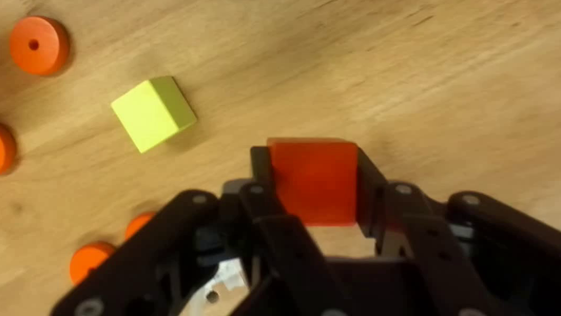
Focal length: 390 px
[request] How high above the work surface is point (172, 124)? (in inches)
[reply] about 1.1in
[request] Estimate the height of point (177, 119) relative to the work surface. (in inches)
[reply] about 0.9in
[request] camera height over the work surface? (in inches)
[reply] about 9.4in
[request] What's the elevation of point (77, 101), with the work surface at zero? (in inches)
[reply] about 0.0in
